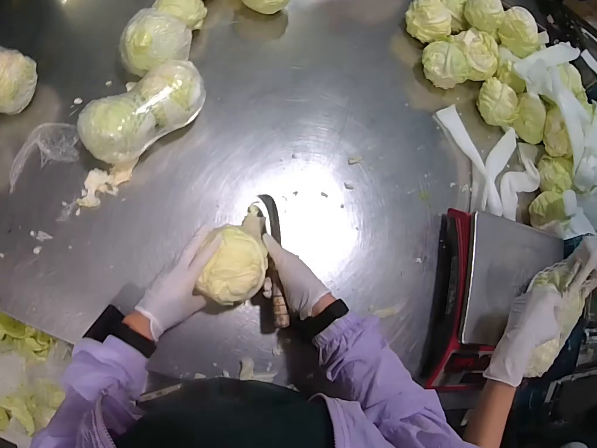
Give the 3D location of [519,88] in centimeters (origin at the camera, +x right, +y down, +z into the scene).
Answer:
(58.5, -29.8, 74.4)

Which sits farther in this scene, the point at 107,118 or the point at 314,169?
the point at 314,169

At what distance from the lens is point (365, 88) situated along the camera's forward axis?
0.717m

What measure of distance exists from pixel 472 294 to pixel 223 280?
1.313ft

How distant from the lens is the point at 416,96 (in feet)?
2.484

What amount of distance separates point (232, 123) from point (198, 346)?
394 mm

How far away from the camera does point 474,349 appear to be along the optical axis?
0.552 m

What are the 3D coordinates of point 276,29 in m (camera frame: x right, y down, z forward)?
(-0.031, -0.423, 0.714)

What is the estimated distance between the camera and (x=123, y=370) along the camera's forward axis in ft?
1.246

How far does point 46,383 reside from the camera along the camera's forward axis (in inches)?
24.61

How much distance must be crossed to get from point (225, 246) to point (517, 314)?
0.432 metres

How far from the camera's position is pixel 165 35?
52.0 cm

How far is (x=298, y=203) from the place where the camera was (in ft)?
2.023

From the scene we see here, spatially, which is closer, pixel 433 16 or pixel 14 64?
pixel 14 64

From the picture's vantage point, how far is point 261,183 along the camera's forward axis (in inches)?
24.13

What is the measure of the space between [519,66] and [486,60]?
3.32 inches

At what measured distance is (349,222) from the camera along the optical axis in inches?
24.94

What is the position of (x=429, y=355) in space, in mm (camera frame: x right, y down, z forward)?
(252, 241, 608)

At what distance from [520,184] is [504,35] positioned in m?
0.358

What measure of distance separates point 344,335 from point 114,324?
0.303 metres
